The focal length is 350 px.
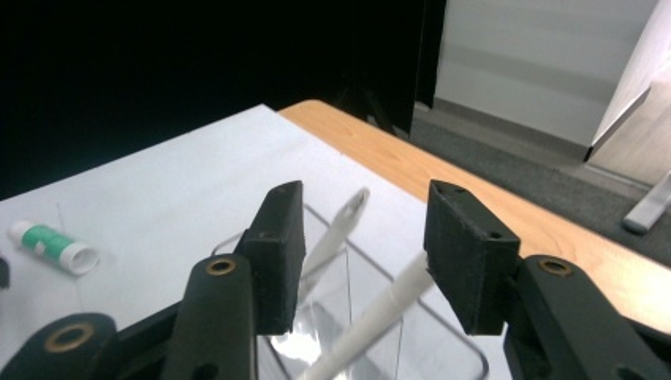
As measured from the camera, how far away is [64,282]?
0.979ft

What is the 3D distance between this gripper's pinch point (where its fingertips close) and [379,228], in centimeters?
21.8

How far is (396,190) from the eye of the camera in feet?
1.207

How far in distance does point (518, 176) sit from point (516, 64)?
0.476 m

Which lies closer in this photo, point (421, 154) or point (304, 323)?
point (304, 323)

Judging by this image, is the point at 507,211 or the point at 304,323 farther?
the point at 507,211

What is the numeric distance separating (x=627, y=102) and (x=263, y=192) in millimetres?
1771

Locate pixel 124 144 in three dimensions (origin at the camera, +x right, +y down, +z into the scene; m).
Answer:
(-0.539, -0.114, 0.876)

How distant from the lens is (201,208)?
0.366 meters

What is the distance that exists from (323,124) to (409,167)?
0.163 meters

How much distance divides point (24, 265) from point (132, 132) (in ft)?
2.110

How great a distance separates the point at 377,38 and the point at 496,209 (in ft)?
3.566

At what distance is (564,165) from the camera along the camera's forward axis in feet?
4.688

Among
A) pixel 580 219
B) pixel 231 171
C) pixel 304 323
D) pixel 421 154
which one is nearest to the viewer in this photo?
pixel 304 323

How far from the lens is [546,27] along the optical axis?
130.0cm

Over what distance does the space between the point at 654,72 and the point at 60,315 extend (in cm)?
224.3

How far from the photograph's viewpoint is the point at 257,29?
3.317ft

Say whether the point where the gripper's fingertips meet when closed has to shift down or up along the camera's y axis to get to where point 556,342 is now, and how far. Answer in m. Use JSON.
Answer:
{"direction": "down", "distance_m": 0.017}

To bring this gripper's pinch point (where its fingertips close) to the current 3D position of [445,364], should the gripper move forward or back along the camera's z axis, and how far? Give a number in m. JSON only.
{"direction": "forward", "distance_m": 0.111}

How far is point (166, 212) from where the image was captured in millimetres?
363

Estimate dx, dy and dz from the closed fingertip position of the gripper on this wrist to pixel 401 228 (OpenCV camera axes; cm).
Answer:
(5.3, 3.0, 21.1)

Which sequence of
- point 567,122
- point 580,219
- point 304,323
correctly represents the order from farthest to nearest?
point 567,122 → point 580,219 → point 304,323

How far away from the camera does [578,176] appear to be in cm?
137.9

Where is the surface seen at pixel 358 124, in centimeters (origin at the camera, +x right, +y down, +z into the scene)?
(3.6, -9.9, 52.6)

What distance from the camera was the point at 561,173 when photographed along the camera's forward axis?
4.627 ft

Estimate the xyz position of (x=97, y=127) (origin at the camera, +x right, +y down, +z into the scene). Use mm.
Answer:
(-568, -148, 816)

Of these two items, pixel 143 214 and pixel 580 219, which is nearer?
pixel 143 214
